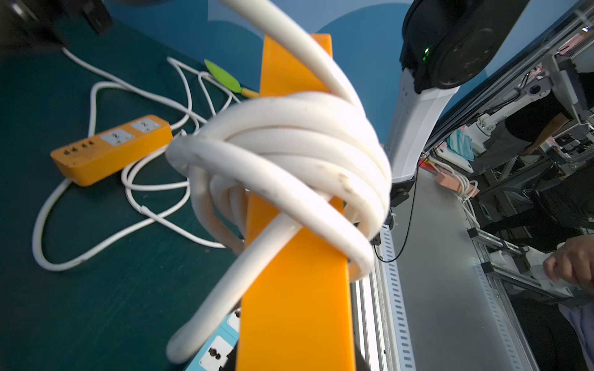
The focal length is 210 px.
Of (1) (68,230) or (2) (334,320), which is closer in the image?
(2) (334,320)

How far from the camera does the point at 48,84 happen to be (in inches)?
13.19

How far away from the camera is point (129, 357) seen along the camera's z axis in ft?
0.784

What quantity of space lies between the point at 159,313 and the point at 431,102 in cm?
44.8

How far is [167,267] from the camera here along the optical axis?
0.294 m

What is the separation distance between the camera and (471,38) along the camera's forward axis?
0.702ft

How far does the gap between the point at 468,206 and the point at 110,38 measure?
115.2 cm

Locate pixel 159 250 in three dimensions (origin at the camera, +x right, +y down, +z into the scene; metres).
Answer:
(-0.192, 0.068, 0.299)

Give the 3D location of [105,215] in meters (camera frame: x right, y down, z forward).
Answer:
(-0.262, 0.019, 0.290)

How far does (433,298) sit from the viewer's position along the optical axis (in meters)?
0.488

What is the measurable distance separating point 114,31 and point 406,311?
0.829 metres

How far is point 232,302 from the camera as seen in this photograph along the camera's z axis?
0.200 ft

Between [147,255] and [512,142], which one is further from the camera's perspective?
[512,142]

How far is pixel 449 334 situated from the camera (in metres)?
0.457

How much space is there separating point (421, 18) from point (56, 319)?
0.529m

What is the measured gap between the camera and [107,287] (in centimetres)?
25.8

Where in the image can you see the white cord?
(289, 144)
